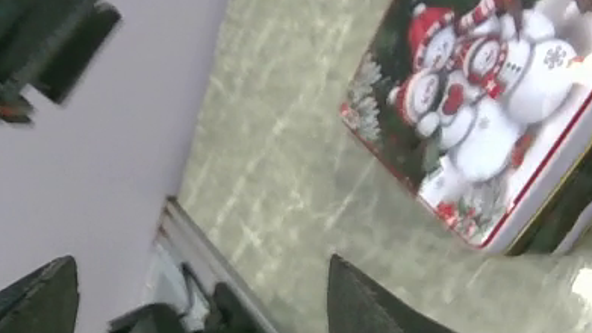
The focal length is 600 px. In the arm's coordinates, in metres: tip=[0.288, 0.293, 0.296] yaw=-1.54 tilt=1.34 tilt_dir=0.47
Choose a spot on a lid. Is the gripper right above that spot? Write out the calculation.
Lid: pixel (520, 3)
Going straight down, the gripper lands: right of the image
Error right in the image ≈ -0.043 m
Error up in the image ≈ 0.153 m
Image right, in the arm's axes = (cos(yaw), sin(yaw)) = (cos(-1.54), sin(-1.54)) = (0.031, -1.000)
Image up, in the arm's axes = (-sin(yaw), cos(yaw)) = (1.000, 0.031)
Move = error right × image right + error up × image up = -0.043 × (0.031, -1.000) + 0.153 × (1.000, 0.031) = (0.152, 0.048) m
Goal = tip + move = (0.288, 0.293) + (0.152, 0.048) = (0.440, 0.341) m
Length of the move = √(0.152² + 0.048²) = 0.159 m
Lined up (within 0.02 m)? 0.159 ≥ 0.02, so no
